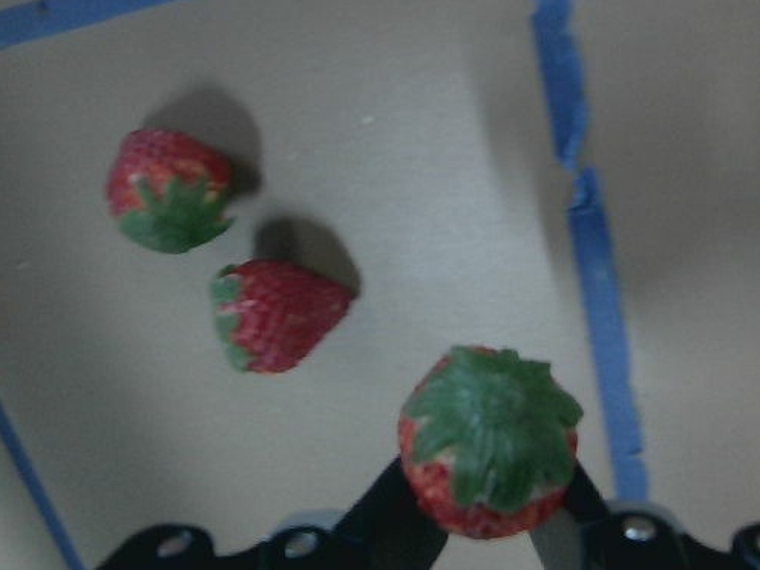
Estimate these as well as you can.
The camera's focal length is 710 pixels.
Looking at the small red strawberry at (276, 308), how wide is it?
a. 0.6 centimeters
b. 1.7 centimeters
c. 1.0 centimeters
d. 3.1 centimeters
d
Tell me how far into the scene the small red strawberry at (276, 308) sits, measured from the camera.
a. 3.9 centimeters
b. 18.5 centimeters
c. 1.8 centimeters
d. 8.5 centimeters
b
